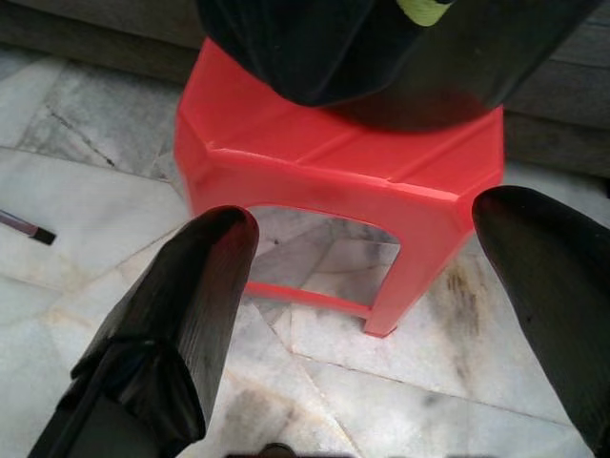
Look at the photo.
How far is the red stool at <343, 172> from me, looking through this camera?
About 27.7 centimetres
